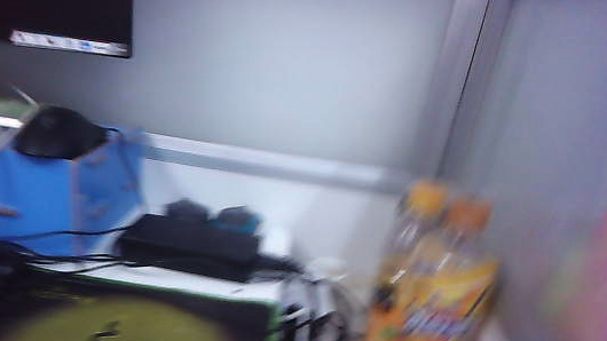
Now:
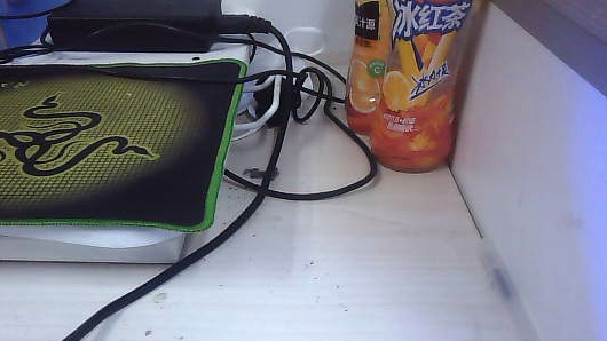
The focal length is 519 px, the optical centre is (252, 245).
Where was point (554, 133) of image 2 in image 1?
out of view
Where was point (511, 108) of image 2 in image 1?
out of view
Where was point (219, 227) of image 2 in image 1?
out of view
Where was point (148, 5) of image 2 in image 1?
[202, 236]
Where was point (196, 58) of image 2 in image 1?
[237, 292]
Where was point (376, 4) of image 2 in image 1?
[395, 284]
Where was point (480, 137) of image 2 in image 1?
out of view
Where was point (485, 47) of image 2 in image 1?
out of view
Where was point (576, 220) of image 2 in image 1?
out of view
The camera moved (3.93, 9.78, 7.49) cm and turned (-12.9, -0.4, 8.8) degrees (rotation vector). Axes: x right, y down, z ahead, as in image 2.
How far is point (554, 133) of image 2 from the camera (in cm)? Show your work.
Same point in image 1: out of view, so can't triangulate
Depth by eye ≈ 27.5 cm
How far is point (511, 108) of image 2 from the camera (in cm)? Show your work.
Same point in image 1: out of view, so can't triangulate
Depth by eye ≈ 32.8 cm
